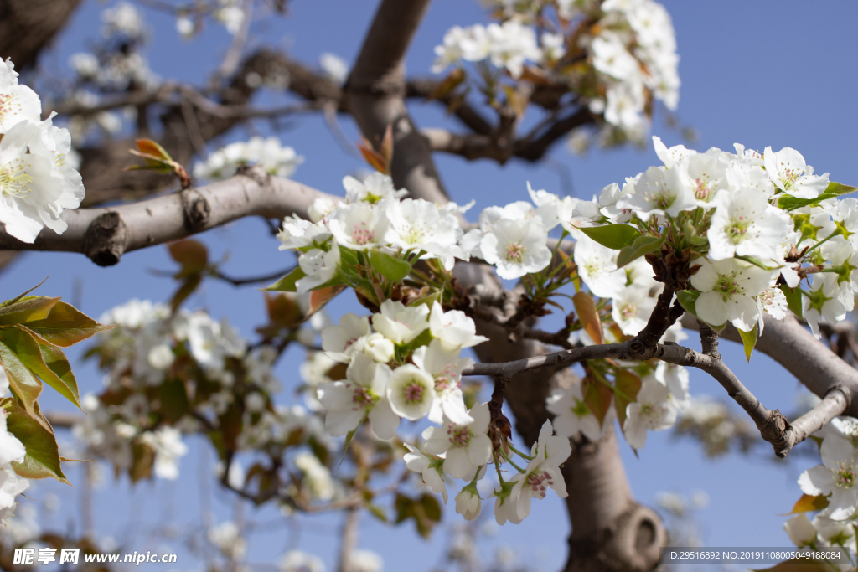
- What's the camera's distance to the knot on branch located at (105,239)? Use mm. No need to be exact. Digits only.
= 360
- How much distance separates the camera from the reddish brown leaf located at (624,392)? Use mm. No need to be exact. Digits only.
= 372
- what is distance of the spot at pixel (343,336) to the camera
Use mm. No need to be exact. Digits only.
= 279
- How far apart are the spot at pixel (692,219) and the reddish brown leaf located at (624,392) in real space, point to point? Use mm. No need to be exact. Digits only.
= 125
- For this image, determine the depth of the spot at pixel (674,260). Use mm. No need to be exact. Digits only.
= 276
- So is the spot at pixel (692,219) further from the camera than 400 mm, would you say?
= No.
- Distance of the spot at pixel (27,416) from camera < 120 mm?
= No.
